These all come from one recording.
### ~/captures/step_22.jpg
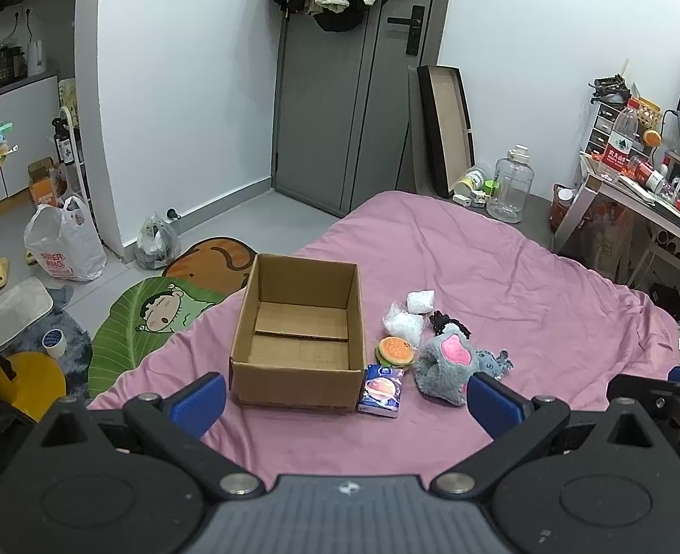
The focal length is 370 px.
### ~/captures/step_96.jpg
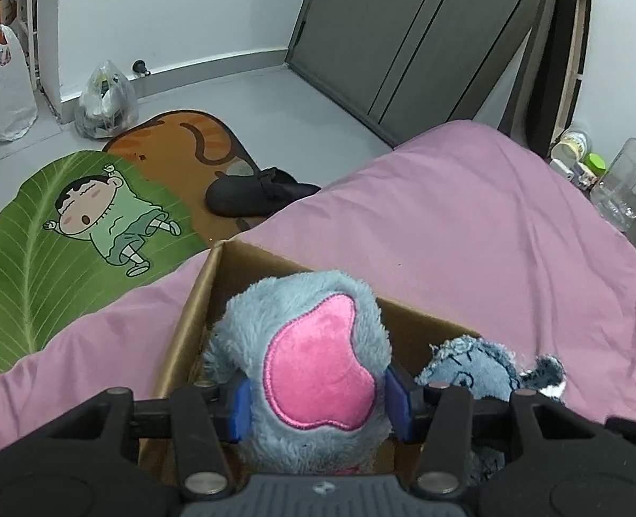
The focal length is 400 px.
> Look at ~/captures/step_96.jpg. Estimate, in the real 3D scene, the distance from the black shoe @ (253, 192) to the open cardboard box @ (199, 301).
76.3cm
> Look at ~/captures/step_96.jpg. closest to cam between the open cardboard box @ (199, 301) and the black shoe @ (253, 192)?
The open cardboard box
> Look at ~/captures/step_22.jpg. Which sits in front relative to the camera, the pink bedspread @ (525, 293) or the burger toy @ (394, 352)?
The burger toy
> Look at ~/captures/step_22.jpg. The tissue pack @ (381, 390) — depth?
46.0cm
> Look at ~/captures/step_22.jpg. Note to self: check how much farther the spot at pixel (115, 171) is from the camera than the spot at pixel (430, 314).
53.3cm
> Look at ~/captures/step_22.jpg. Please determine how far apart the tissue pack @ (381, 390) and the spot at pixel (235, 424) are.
19.1cm
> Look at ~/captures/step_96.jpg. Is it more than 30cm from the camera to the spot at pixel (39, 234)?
Yes
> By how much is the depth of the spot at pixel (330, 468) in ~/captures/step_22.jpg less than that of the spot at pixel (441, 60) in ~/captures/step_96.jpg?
68.1cm
